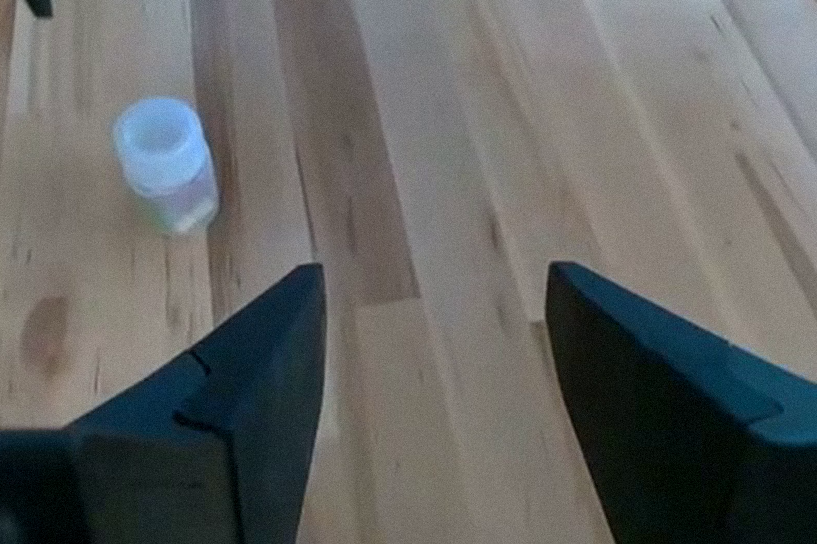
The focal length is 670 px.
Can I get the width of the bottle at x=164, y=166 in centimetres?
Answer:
about 3.3 cm
